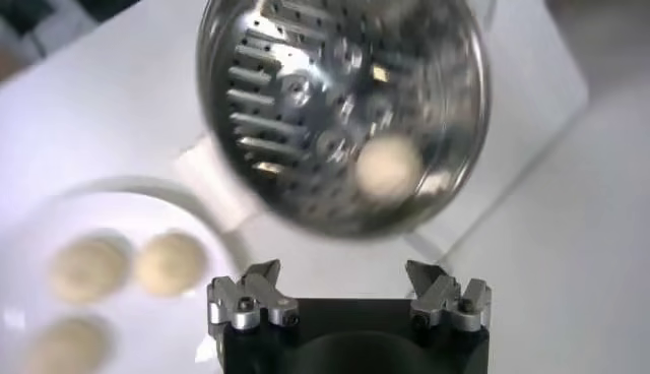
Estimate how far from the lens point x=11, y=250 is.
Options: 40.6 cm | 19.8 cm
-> 40.6 cm
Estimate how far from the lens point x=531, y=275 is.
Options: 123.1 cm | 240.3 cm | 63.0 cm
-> 63.0 cm
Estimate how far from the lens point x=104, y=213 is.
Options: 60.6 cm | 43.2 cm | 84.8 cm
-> 43.2 cm
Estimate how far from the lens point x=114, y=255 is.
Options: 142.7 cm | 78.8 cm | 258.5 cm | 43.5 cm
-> 43.5 cm
